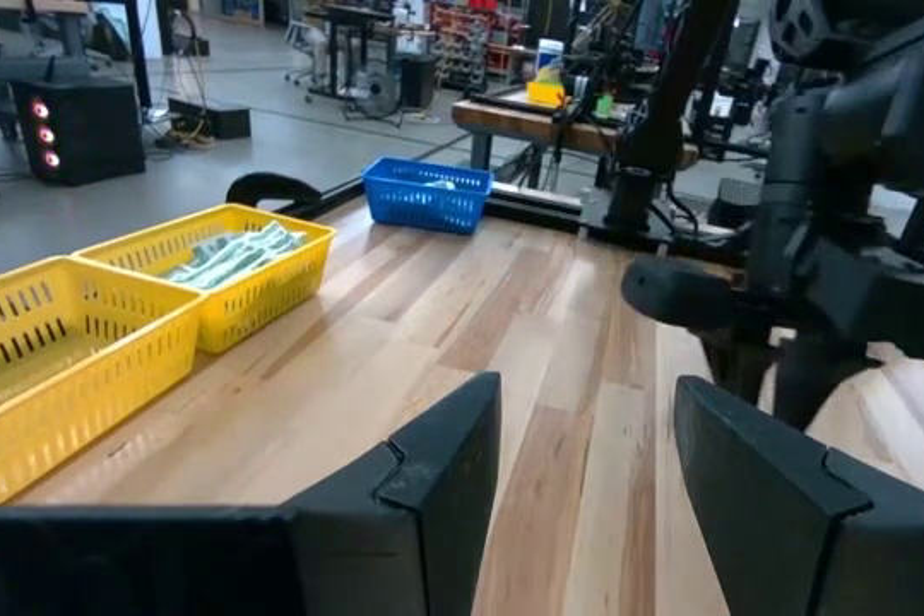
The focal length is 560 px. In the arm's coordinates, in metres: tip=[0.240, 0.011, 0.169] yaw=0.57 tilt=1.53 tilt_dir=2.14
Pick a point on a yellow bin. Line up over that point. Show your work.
Yellow bin: at (91, 324)
Where the gripper would land: below the image
Gap right in the image: about -0.300 m
Gap up in the image: about 0.248 m
Image right, in the arm's axes = (cos(yaw), sin(yaw)) = (cos(0.57), sin(0.57)) = (0.842, 0.540)
Image up, in the arm's axes = (-sin(yaw), cos(yaw)) = (-0.540, 0.842)
Move = gap right * image right + gap up * image up = -0.300 * (0.842, 0.540) + 0.248 * (-0.540, 0.842) = (-0.387, 0.047) m
Goal = tip + move = (0.240, 0.011) + (-0.387, 0.047) = (-0.147, 0.058) m
Distance to move = sqrt((-0.387)^2 + 0.047^2) = 0.390 m
Lined up before the move (within 0.02 m)? 0.390 >= 0.02, so no
